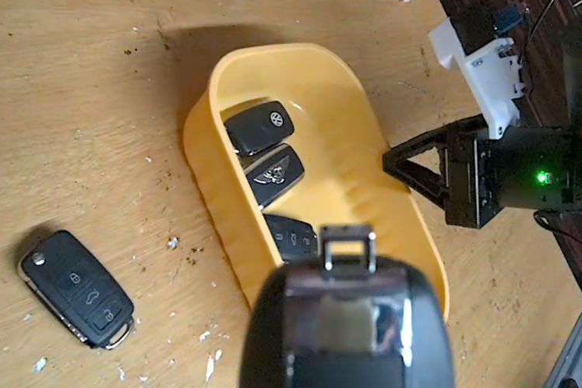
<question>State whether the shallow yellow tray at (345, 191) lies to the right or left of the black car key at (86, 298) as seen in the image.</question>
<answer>Right</answer>
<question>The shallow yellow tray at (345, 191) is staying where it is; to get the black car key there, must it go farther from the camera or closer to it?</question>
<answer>Farther</answer>
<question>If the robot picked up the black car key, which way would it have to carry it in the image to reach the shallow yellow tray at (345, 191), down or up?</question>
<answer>Up</answer>
